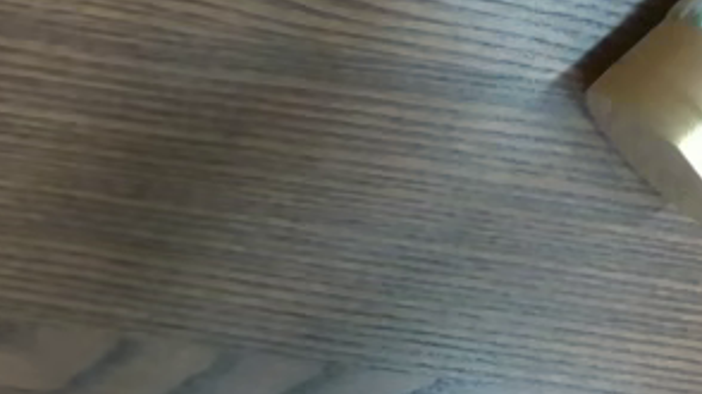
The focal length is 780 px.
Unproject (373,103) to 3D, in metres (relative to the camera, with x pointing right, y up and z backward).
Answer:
(0.007, 0.026, -0.217)

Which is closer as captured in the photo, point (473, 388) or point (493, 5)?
point (493, 5)

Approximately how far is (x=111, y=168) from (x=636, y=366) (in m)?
0.17

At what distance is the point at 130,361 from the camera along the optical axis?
0.788 ft

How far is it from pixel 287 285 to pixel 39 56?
9.6cm

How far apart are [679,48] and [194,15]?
0.418ft

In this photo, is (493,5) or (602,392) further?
(602,392)

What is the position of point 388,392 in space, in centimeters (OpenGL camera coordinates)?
(1.1, -5.8, -23.6)

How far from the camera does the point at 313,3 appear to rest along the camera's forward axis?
213 millimetres

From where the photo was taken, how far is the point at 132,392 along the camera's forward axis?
0.24 meters

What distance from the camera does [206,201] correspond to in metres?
0.23

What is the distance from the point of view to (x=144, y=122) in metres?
0.22

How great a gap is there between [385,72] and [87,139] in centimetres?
8.8

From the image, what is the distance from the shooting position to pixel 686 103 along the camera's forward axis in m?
0.17

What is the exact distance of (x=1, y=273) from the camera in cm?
23.7

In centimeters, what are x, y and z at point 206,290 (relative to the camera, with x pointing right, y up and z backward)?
(-4.2, -2.7, -23.3)

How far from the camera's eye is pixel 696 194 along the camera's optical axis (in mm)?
180

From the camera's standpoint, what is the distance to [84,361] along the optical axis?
9.50 inches

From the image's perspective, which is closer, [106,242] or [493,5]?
[493,5]

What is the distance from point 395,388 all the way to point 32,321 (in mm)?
111
